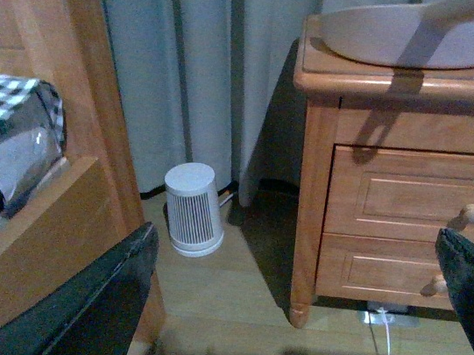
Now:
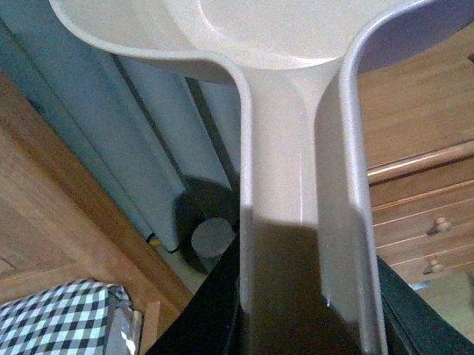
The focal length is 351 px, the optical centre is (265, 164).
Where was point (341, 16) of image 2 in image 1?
out of view
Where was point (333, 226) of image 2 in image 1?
moved
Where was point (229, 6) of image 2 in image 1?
out of view
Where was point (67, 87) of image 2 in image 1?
[120, 2]
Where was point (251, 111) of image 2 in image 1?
moved
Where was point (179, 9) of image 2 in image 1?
out of view
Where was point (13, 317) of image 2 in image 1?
out of view
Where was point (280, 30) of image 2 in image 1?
out of view
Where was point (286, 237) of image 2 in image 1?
moved
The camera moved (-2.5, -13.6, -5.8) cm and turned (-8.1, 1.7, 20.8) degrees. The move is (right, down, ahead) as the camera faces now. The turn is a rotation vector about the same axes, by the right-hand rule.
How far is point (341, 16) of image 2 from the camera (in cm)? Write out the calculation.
In image 1: out of view, so can't triangulate
Depth ≈ 16.2 cm
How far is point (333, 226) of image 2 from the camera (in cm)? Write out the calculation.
In image 1: it moved, so can't triangulate
Depth ≈ 8.1 cm
